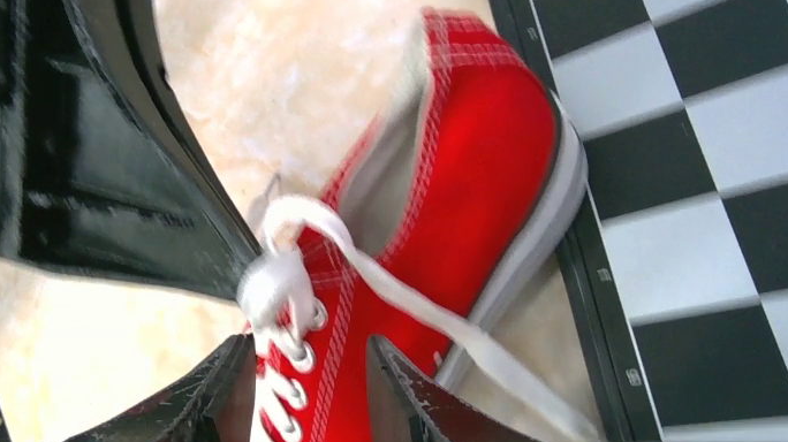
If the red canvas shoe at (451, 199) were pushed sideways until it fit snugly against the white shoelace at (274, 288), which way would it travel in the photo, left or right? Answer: Left
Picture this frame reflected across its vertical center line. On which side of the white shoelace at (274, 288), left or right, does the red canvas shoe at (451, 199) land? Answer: Left
